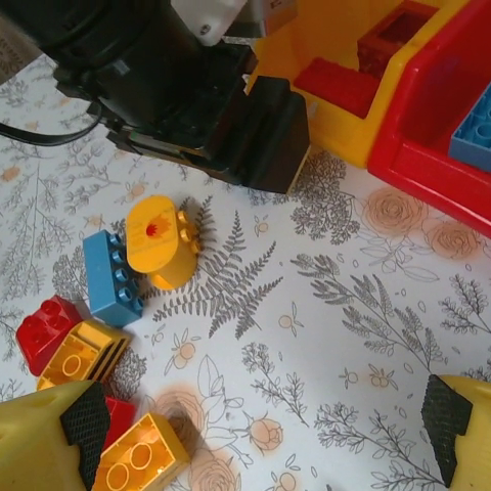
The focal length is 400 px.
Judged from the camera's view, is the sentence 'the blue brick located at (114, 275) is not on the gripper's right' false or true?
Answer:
True
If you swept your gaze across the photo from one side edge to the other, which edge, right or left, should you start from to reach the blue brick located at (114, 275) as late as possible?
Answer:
Right
